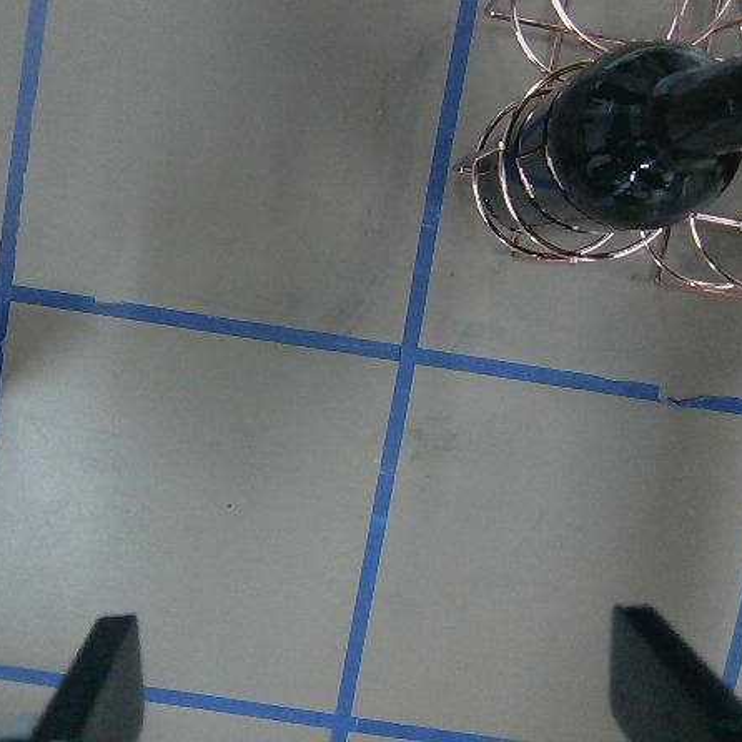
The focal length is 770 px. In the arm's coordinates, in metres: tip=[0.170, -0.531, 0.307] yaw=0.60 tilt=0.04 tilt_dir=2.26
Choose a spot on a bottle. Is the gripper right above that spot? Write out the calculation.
Bottle: pixel (639, 138)
Going straight down, the gripper lands at: (336, 412)
Gap right in the picture ≈ 0.105 m
Gap up in the picture ≈ 0.123 m
Picture right, in the arm's axes = (cos(yaw), sin(yaw)) = (cos(0.60), sin(0.60)) = (0.825, 0.565)
Picture up, in the arm's axes = (-sin(yaw), cos(yaw)) = (-0.565, 0.825)
Move = gap right × picture right + gap up × picture up = 0.105 × (0.825, 0.565) + 0.123 × (-0.565, 0.825) = (0.017, 0.161) m
New position = tip + move = (0.170, -0.531) + (0.017, 0.161) = (0.187, -0.370) m
Distance to move = √(0.017² + 0.161²) = 0.162 m
Lined up (within 0.02 m)? 0.162 ≥ 0.02, so no
